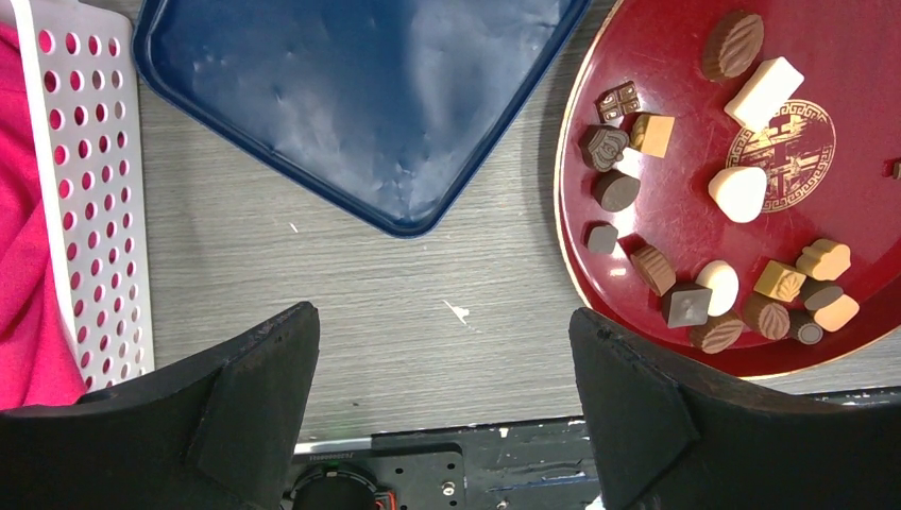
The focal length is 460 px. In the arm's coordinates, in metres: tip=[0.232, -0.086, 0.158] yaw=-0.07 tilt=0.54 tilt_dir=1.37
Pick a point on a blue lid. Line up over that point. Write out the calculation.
Blue lid: at (367, 92)
Going straight down, the gripper lands at: (427, 209)
Error right in the image: about -0.033 m
Error up in the image: about 0.069 m
Image right, in the arm's axes = (cos(yaw), sin(yaw)) = (cos(-0.07), sin(-0.07)) = (0.998, -0.070)
Image up, in the arm's axes = (-sin(yaw), cos(yaw)) = (0.070, 0.998)
Move = error right * image right + error up * image up = -0.033 * (0.998, -0.070) + 0.069 * (0.070, 0.998) = (-0.028, 0.071) m
Goal = tip + move = (0.232, -0.086) + (-0.028, 0.071) = (0.204, -0.015) m
Distance to move = sqrt((-0.028)^2 + 0.071^2) = 0.076 m
Lined up before the move (within 0.02 m)? 0.076 >= 0.02, so no
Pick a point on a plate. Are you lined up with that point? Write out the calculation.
Plate: at (827, 151)
Going straight down, the gripper lands at: (427, 209)
Error right in the image: about 0.252 m
Error up in the image: about 0.036 m
Image right, in the arm's axes = (cos(yaw), sin(yaw)) = (cos(-0.07), sin(-0.07)) = (0.998, -0.070)
Image up, in the arm's axes = (-sin(yaw), cos(yaw)) = (0.070, 0.998)
Move = error right * image right + error up * image up = 0.252 * (0.998, -0.070) + 0.036 * (0.070, 0.998) = (0.254, 0.018) m
Goal = tip + move = (0.232, -0.086) + (0.254, 0.018) = (0.486, -0.068) m
Distance to move = sqrt(0.254^2 + 0.018^2) = 0.255 m
Lined up (within 0.02 m)? 0.255 >= 0.02, so no
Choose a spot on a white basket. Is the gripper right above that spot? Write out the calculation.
White basket: at (73, 34)
Going straight down, the gripper lands at: (427, 209)
Error right in the image: about -0.152 m
Error up in the image: about 0.092 m
Image right, in the arm's axes = (cos(yaw), sin(yaw)) = (cos(-0.07), sin(-0.07)) = (0.998, -0.070)
Image up, in the arm's axes = (-sin(yaw), cos(yaw)) = (0.070, 0.998)
Move = error right * image right + error up * image up = -0.152 * (0.998, -0.070) + 0.092 * (0.070, 0.998) = (-0.145, 0.102) m
Goal = tip + move = (0.232, -0.086) + (-0.145, 0.102) = (0.087, 0.016) m
Distance to move = sqrt((-0.145)^2 + 0.102^2) = 0.177 m
Lined up (within 0.02 m)? 0.177 >= 0.02, so no
